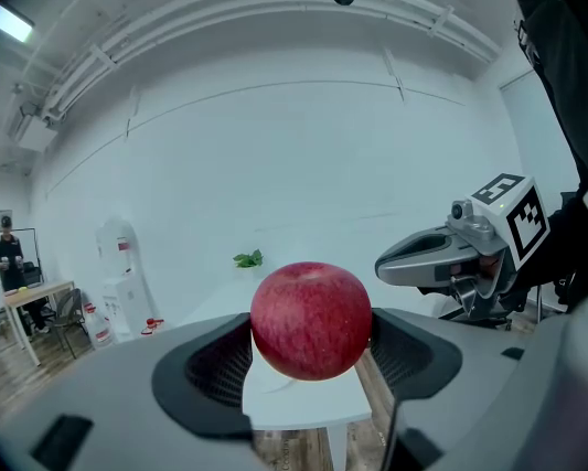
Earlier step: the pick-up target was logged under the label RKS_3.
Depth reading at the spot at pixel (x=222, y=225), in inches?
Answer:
43.0
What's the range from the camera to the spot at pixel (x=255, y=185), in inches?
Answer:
41.7
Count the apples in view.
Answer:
There is one apple.
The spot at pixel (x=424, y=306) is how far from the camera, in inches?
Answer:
43.4
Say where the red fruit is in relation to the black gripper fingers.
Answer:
Between the two fingers
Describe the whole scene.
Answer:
A gripper holds a red apple in front of a white table in a bright room with white walls. Another gripper with black-and-white square markers on it is at the right. On the left, a person stands near a table and a chair in the background.
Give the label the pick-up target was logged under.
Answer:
The pick-up target was logged under RKS_3.
